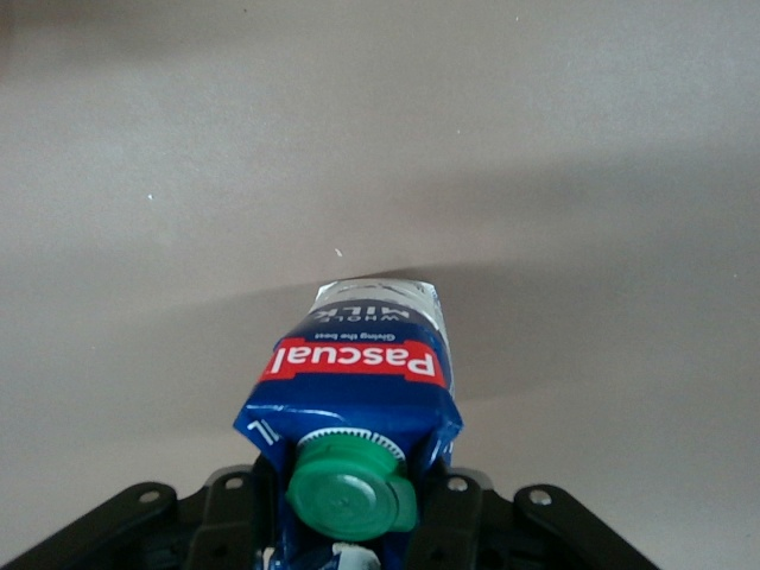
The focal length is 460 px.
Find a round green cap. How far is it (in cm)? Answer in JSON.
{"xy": [349, 492], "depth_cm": 11.8}
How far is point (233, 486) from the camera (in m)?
0.115
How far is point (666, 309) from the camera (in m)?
0.314
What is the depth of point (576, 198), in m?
0.294
